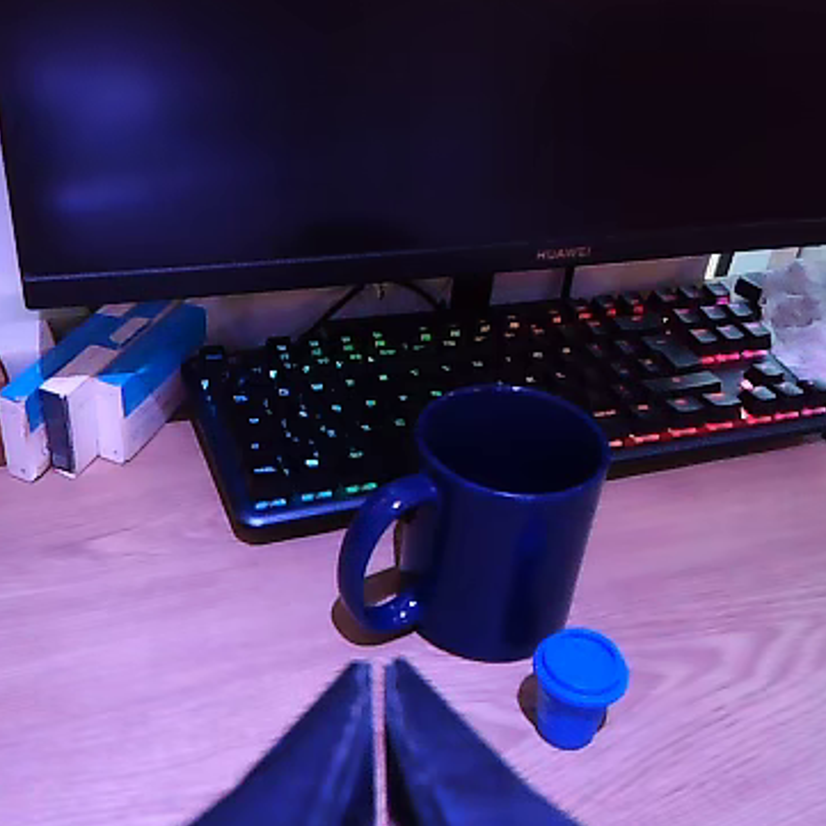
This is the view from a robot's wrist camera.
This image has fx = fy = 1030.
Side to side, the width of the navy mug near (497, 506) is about 9.0 cm.
